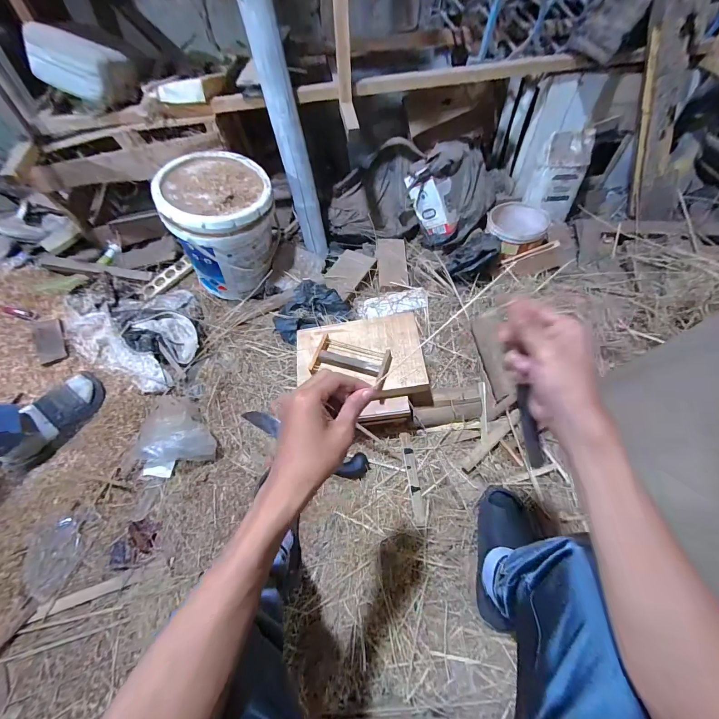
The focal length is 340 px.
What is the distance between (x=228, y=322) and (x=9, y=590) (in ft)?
2.44

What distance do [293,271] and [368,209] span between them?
361 millimetres

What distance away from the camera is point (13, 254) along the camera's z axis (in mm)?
1186

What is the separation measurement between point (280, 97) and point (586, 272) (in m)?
0.99

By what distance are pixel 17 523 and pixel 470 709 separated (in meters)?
1.01

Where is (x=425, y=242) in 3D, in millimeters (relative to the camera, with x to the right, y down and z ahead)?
(237, -418, 1204)

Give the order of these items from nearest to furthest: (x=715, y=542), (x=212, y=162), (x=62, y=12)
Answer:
(x=715, y=542)
(x=212, y=162)
(x=62, y=12)

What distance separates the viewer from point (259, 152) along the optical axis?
50.19 inches

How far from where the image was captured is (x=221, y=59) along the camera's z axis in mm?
1007

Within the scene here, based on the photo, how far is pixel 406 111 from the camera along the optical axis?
4.075 ft

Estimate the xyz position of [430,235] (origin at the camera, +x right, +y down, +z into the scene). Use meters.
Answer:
(0.246, -0.432, 1.181)

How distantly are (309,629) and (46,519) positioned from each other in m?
0.63

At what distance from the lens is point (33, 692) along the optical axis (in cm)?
61.2

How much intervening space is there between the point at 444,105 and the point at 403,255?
590 mm

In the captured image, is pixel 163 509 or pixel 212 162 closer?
pixel 163 509

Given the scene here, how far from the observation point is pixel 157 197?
0.85 metres

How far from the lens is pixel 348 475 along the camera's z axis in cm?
80.6

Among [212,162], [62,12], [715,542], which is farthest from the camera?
[62,12]

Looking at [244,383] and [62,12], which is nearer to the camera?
[244,383]

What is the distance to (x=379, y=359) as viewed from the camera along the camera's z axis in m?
0.77

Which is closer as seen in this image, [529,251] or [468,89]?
[529,251]

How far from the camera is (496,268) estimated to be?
103.4 cm

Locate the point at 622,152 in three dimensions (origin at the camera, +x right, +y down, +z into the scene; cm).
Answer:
(87.0, -68.5, 111.8)
